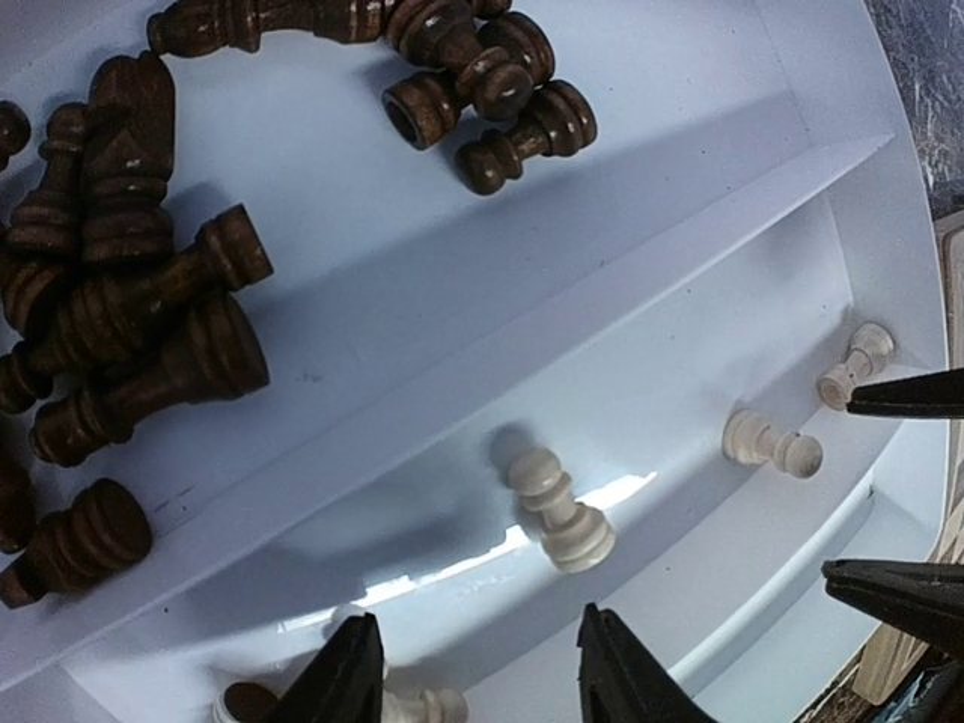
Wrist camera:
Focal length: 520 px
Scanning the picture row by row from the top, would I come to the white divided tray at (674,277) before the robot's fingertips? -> Yes.
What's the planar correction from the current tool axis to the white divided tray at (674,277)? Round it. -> It's 3 cm right and 7 cm up.
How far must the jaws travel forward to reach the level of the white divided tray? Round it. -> Approximately 2 cm.
